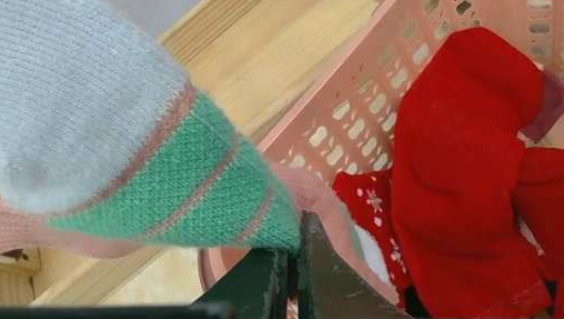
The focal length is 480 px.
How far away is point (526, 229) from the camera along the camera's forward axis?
0.292 meters

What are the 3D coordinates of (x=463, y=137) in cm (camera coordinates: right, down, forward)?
(10.8, -1.3, 28.2)

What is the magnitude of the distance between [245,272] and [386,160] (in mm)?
262

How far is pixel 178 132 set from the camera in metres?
0.105

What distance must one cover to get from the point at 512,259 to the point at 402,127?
10.5 cm

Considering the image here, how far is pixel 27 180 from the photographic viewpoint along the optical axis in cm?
9.9

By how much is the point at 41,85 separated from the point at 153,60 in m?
0.023

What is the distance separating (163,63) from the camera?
0.106 m

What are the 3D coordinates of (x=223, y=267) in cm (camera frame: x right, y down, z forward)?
(-2.9, 5.4, 24.2)

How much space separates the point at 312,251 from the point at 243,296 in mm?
27

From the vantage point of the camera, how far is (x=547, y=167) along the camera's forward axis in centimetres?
26.8

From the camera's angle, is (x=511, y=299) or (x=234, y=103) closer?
(x=511, y=299)

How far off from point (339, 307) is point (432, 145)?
0.228m

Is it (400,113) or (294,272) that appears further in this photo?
(400,113)

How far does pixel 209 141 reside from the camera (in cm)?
10.7

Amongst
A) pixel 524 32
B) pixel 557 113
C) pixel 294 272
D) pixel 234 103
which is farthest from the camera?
pixel 234 103

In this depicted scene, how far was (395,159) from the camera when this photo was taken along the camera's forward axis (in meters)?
0.302

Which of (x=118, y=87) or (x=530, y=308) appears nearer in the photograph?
(x=118, y=87)

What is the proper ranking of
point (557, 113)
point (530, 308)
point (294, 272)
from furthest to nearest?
1. point (557, 113)
2. point (530, 308)
3. point (294, 272)

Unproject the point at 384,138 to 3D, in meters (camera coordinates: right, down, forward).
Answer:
(0.071, -0.014, 0.331)

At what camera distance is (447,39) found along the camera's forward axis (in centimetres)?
31.9

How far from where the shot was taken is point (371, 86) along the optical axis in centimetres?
30.0

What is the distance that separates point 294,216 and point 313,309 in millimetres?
48
